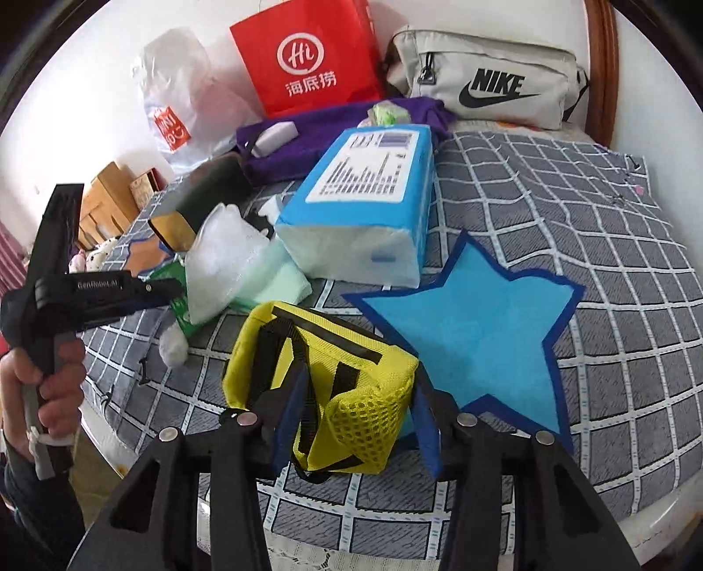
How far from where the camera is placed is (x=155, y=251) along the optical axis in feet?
0.999

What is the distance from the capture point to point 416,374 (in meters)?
0.103

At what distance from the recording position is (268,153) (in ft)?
1.245

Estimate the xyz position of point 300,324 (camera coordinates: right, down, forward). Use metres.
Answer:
(-0.027, 0.012, 0.125)

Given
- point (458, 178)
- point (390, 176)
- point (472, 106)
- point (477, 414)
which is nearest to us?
point (477, 414)

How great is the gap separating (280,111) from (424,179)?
0.419 m

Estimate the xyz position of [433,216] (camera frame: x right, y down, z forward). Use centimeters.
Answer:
(6.4, -6.9, 21.3)

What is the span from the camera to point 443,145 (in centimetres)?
29.6

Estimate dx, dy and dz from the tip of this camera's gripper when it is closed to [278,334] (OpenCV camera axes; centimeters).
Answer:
(-4.0, -1.9, 0.1)

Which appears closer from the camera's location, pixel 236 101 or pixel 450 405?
pixel 450 405

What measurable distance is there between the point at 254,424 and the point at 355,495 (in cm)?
7.8

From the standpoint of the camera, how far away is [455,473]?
6.2 centimetres

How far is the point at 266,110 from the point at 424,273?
484mm

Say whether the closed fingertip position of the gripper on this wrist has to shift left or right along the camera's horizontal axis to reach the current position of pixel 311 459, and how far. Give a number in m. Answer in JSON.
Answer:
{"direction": "left", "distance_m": 0.021}

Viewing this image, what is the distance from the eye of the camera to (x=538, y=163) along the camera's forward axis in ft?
0.818

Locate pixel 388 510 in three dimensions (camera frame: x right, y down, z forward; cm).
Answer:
(1.5, 10.3, 10.2)

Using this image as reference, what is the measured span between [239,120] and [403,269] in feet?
1.611

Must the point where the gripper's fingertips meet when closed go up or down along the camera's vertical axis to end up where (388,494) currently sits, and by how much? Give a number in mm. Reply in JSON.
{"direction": "down", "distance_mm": 60}

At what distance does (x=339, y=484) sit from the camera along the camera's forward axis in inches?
4.54

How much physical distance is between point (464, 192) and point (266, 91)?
42.9 centimetres

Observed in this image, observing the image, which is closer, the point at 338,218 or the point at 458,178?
the point at 338,218

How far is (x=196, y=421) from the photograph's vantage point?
15.2 centimetres

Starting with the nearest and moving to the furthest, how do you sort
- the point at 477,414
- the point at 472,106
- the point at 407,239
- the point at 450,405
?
the point at 450,405
the point at 477,414
the point at 407,239
the point at 472,106

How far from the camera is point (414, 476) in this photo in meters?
0.110

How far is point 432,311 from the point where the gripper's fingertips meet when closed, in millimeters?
64

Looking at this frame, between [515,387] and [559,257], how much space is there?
0.105 meters

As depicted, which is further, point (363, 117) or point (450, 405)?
point (363, 117)
